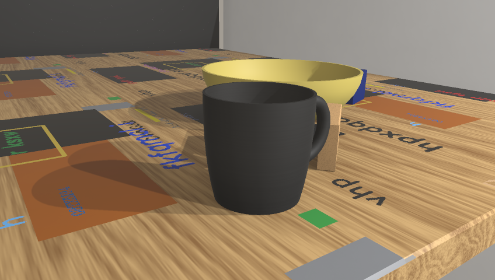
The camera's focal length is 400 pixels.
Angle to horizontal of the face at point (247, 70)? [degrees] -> around 68 deg
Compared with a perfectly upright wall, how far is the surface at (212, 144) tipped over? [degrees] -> around 3 deg
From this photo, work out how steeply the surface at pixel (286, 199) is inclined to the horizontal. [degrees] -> around 79 deg
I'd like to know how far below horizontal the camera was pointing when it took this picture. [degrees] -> around 18 deg
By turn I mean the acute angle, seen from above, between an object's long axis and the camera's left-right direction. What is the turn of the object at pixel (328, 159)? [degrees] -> around 76 deg
